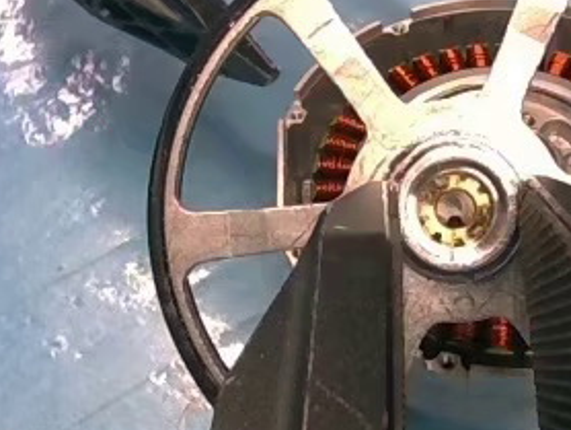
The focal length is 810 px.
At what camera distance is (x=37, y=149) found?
0.751 feet

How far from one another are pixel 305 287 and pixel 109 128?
16.4 cm

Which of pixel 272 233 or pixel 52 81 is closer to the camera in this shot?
pixel 272 233

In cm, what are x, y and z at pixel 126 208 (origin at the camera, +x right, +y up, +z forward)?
(-4.0, 0.2, 21.3)

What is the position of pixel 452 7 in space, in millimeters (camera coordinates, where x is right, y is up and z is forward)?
(38, 47, 177)

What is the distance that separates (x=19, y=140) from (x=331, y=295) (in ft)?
0.585

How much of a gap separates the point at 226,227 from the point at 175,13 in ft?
0.229

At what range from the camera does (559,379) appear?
79mm

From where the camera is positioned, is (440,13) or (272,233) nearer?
(272,233)

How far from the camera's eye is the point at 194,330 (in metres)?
0.114

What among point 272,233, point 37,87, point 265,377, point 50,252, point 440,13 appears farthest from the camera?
point 37,87

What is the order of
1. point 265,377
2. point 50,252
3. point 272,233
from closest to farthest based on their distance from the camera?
point 265,377
point 272,233
point 50,252

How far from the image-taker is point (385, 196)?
0.089 meters

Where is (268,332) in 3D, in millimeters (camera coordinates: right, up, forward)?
(-1, -10, 74)

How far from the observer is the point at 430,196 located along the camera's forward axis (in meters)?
0.101

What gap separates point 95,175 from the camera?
0.723ft

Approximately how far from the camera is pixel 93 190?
21.8 centimetres

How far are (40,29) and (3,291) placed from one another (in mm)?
92

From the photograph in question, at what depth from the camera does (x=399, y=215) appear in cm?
9.6

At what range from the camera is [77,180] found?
22.1 cm

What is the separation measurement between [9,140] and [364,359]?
0.614 ft

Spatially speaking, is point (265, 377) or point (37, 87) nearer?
point (265, 377)

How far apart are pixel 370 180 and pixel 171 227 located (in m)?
0.027
